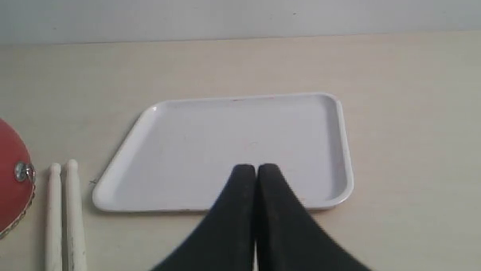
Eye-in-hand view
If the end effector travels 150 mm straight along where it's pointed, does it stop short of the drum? Yes
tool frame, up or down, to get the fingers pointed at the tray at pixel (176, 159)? Down
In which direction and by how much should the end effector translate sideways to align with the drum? Left 233 mm
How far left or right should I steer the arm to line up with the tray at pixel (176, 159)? Left 85 mm
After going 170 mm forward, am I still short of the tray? Yes
